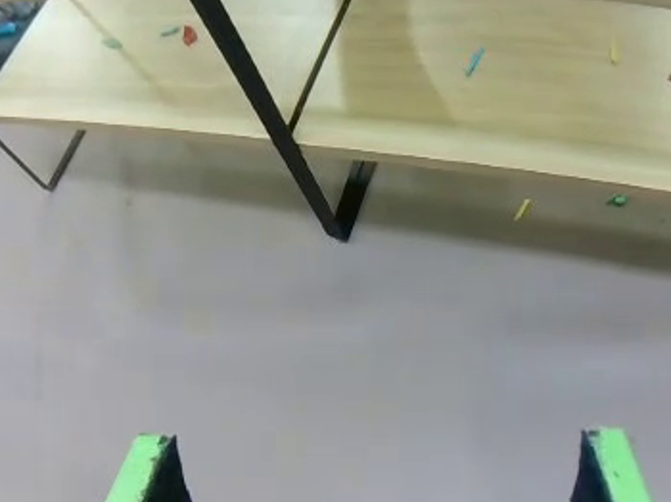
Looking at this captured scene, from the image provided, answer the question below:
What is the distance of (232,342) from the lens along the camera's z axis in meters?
0.66

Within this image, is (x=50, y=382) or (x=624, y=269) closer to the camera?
(x=624, y=269)

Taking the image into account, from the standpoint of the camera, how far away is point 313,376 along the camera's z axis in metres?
0.62

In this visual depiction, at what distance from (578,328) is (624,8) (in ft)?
0.91

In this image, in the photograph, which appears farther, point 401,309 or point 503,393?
point 401,309

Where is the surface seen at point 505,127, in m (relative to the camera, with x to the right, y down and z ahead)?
(0.125, -0.092, 0.497)

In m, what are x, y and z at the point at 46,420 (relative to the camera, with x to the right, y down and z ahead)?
(-0.311, 0.180, 0.686)

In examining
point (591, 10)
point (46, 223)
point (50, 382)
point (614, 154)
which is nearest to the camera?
point (614, 154)

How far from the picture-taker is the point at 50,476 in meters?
0.65

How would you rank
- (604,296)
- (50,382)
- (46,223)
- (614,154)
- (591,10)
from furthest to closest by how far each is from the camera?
(46,223) > (50,382) > (604,296) > (591,10) > (614,154)

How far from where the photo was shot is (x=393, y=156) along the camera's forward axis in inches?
20.33

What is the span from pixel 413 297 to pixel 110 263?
0.35 meters

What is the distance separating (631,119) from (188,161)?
1.640 ft

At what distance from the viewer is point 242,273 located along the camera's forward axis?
0.70m

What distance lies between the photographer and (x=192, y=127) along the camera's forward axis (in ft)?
1.93

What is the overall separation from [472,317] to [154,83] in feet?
1.20

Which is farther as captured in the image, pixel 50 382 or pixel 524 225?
pixel 50 382

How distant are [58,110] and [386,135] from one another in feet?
1.16

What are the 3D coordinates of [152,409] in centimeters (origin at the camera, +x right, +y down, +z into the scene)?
(-18.1, 15.5, 65.6)

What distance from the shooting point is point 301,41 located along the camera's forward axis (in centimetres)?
60.2

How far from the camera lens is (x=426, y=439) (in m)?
0.57

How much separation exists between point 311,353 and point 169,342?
0.505 ft

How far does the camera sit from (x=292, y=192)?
726 mm
